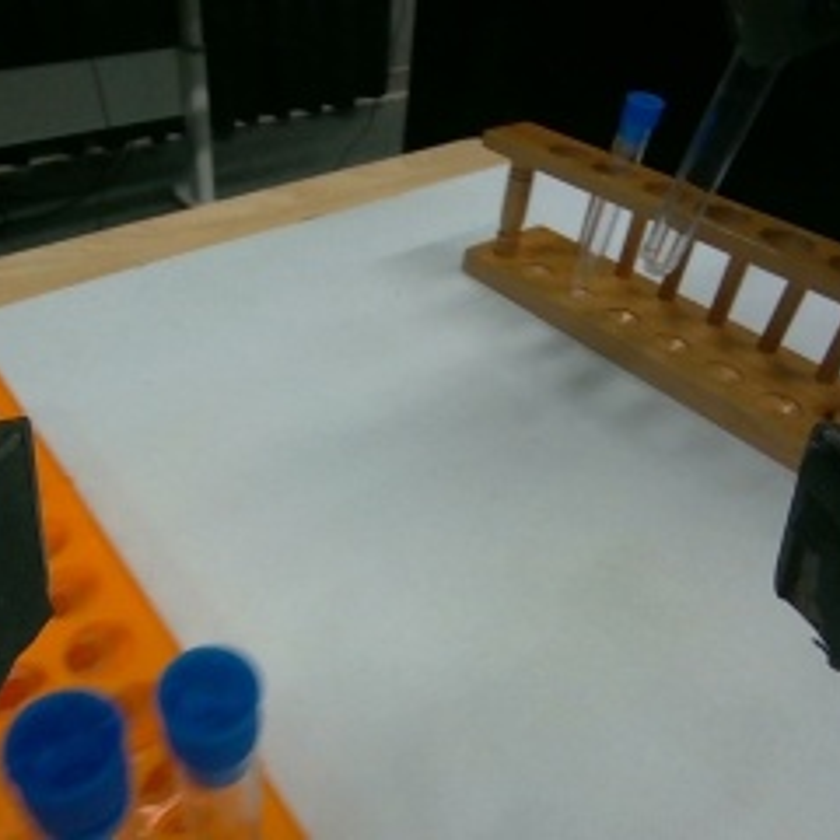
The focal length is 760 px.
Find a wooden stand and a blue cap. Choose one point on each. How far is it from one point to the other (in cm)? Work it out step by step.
Wooden stand: at (722, 365), depth ≈ 37.4 cm
Blue cap: at (208, 684), depth ≈ 11.8 cm
Gap in the image plane ≈ 22.1 cm
Depth gap = 37.4 − 11.8 = 25.6 cm
Straight-line distance = √(gap in the image plane² + depth gap²) = √(22.1² + 25.6²) = 33.8 cm
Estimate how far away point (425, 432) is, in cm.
34.5
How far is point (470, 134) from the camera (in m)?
1.46
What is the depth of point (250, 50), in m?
2.31
